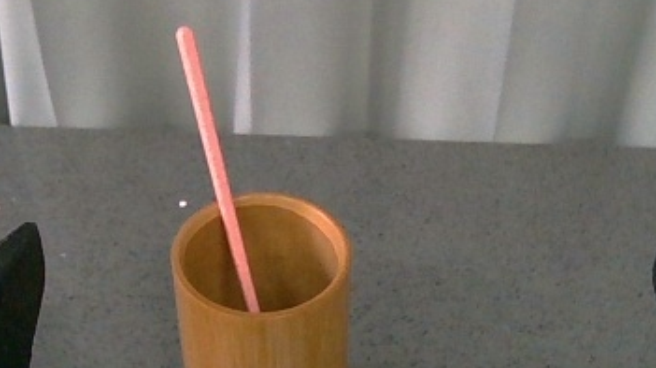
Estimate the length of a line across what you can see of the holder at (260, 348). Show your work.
Real size ≈ 7.5 cm
Edge pixels: (182, 346), (346, 346)
Apparent size = 346 - 182 = 164 px
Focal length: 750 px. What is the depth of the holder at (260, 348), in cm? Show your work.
Distance from the camera = focal length × real size / apparent size = 750 × 7.5 / 164 = 34.3 cm
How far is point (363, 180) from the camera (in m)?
0.601
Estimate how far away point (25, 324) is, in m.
0.094
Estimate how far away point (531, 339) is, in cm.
45.6
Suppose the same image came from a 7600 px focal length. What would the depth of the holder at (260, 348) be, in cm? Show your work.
Distance from the camera = focal length × real size / apparent size = 7600 × 7.5 / 164 = 347.6 cm
